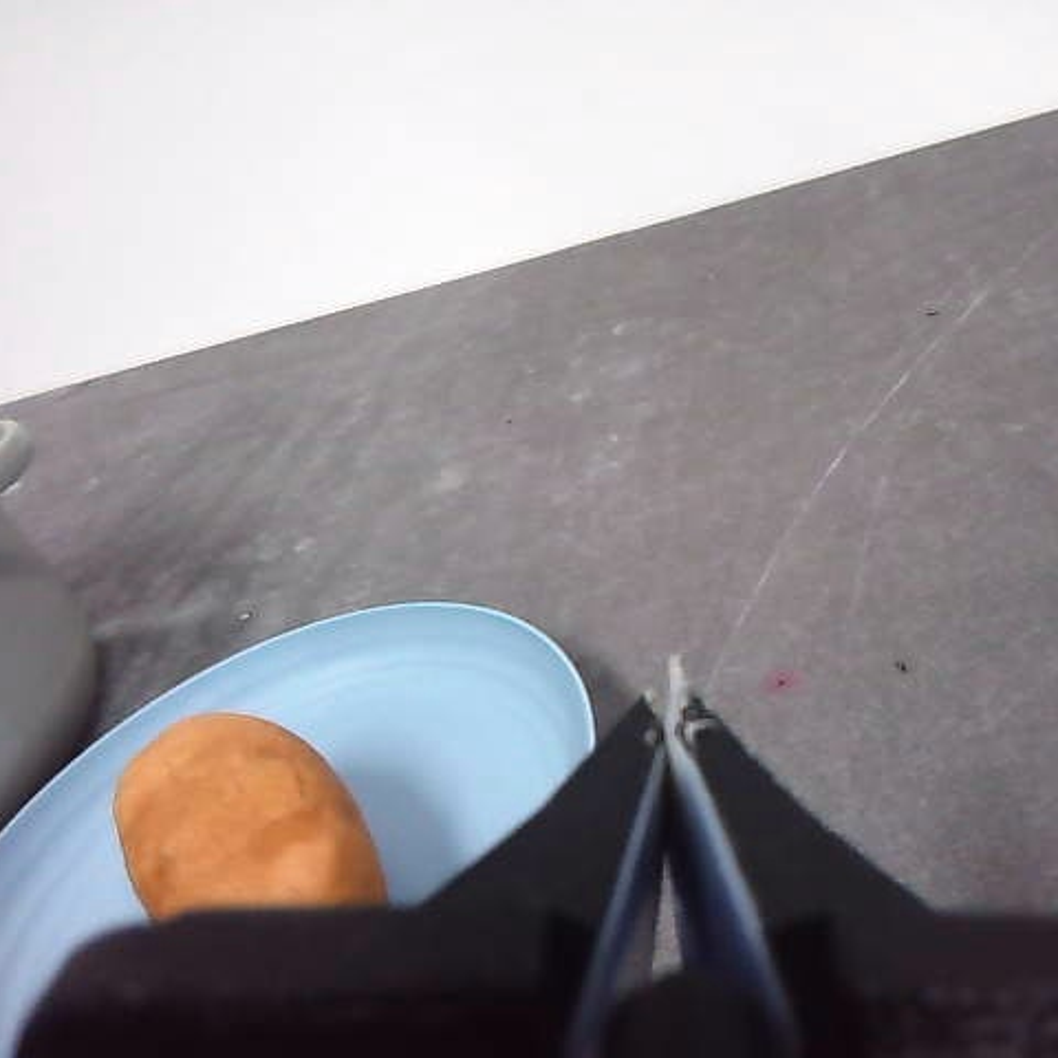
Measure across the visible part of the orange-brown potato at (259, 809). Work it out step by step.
Physical size ~ 6.2 cm
Edges: (115, 820), (353, 803)
Size in pixels = sqrt((353 - 115)**2 + (820 - 803)**2) = 239 px
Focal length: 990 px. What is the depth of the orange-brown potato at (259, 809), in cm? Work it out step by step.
Depth = focal length * physical size / size in pixels = 990 * 6.2 / 239 = 25.7 cm
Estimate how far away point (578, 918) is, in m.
0.069
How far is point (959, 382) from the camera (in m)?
0.426
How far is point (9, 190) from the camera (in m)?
0.761
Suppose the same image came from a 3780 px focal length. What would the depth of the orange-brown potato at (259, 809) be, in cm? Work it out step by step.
Depth = focal length * physical size / size in pixels = 3780 * 6.2 / 239 = 98.1 cm
